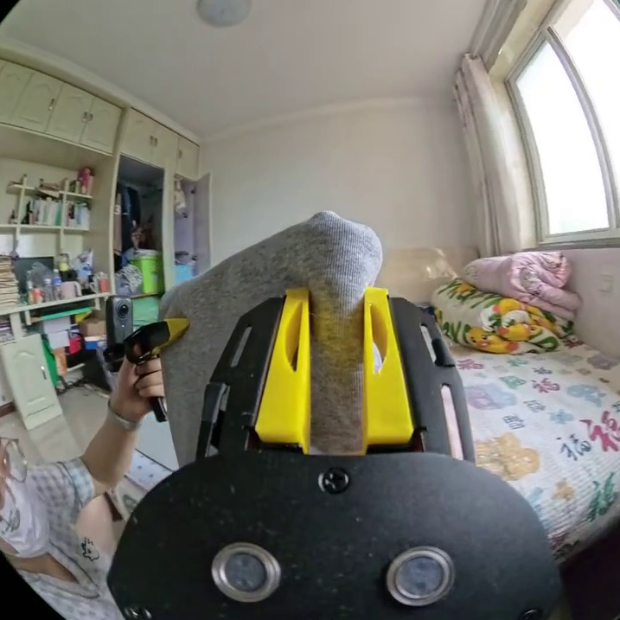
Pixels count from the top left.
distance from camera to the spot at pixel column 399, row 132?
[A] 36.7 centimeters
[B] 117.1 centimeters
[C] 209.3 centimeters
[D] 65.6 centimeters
C
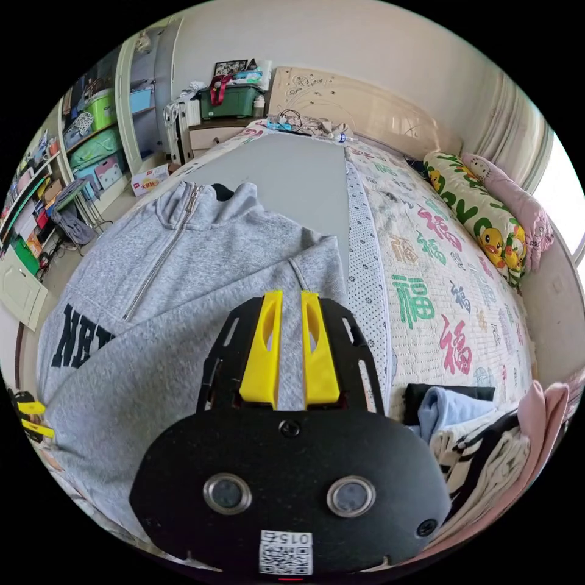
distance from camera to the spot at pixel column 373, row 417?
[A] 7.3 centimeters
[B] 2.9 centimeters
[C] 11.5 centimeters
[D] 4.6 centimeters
D
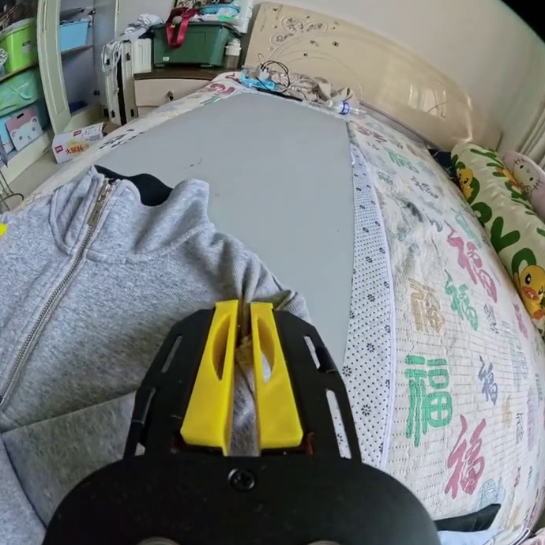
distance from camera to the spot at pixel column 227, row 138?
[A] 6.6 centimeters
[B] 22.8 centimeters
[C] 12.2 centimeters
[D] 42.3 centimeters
D
